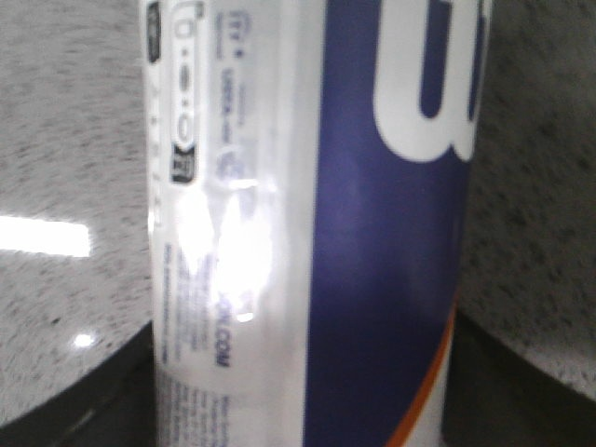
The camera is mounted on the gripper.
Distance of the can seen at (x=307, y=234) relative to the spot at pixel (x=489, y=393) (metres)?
roughly 0.041m
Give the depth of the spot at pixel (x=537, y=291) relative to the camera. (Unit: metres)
roughly 0.150m
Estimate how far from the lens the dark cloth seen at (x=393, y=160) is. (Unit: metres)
not in frame
